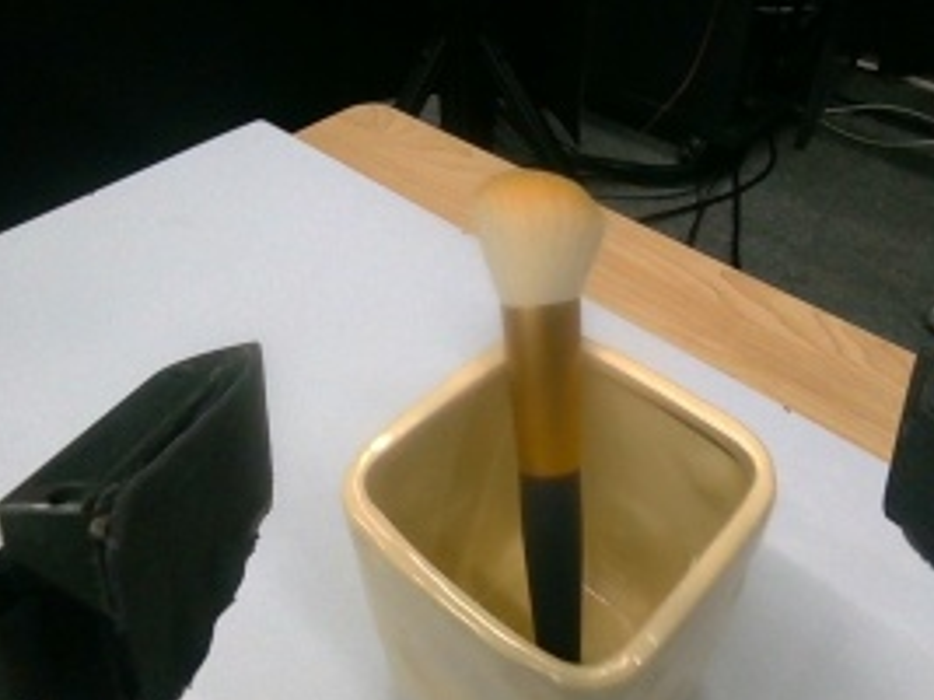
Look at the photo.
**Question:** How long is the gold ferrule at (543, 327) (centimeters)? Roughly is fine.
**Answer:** 4

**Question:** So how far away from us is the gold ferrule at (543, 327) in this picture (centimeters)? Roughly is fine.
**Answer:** 19

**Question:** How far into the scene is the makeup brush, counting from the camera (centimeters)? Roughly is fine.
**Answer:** 18

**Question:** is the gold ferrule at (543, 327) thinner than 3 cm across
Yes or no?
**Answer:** yes

